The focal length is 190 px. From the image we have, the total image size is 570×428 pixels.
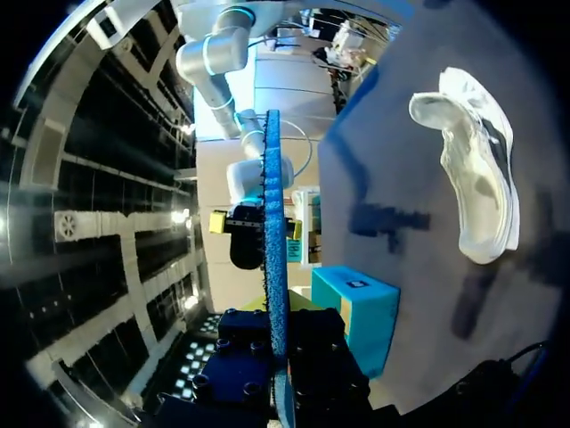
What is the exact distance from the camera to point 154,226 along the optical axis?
4.62m

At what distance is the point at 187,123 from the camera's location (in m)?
5.71

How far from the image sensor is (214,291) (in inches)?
96.23

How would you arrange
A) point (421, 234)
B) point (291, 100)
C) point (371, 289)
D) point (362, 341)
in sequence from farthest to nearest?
point (291, 100), point (371, 289), point (362, 341), point (421, 234)

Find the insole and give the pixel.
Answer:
(272,267)

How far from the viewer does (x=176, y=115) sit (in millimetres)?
5036

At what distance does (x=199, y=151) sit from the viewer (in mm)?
1995

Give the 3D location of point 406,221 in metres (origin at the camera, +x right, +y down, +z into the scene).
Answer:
(0.284, 0.007, 0.368)

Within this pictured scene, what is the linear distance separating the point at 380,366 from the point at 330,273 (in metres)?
0.37

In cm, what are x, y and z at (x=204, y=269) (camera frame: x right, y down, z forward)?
(-298.0, 193.1, 650.3)

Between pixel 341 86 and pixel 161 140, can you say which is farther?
pixel 161 140

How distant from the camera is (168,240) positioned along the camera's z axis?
17.229ft

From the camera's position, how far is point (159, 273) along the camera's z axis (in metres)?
4.68

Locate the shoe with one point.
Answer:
[477, 177]

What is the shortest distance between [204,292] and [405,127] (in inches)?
301.42

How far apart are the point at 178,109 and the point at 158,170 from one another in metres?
2.42

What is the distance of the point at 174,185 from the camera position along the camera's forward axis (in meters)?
5.46

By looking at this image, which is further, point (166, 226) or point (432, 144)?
point (166, 226)

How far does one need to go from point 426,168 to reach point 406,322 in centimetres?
34.9
